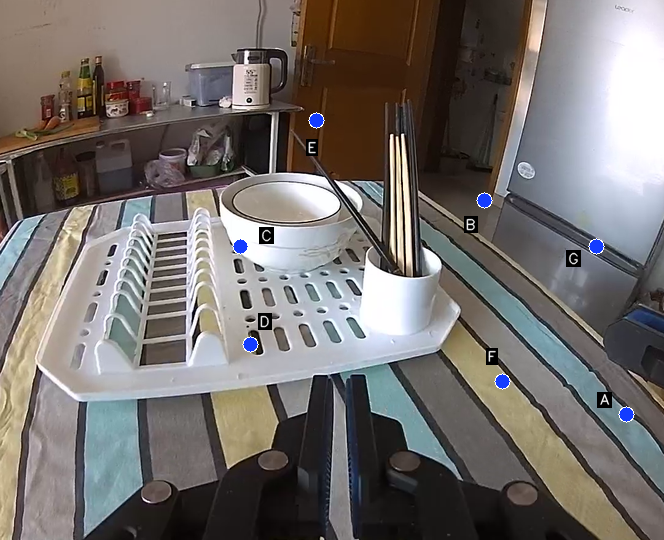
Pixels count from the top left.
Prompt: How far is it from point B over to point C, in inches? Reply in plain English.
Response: Just about 117.9 inches.

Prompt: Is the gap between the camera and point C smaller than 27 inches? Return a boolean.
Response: true

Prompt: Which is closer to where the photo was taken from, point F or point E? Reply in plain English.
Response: Point F sits closer.

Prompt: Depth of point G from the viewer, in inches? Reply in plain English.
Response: About 33.0 inches.

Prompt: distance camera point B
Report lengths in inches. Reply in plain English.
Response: 117.1 inches.

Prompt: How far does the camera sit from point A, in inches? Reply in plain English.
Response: Maybe 10.5 inches.

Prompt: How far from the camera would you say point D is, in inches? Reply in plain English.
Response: Approximately 12.2 inches.

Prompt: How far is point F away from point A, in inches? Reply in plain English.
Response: About 5.8 inches, straight-line.

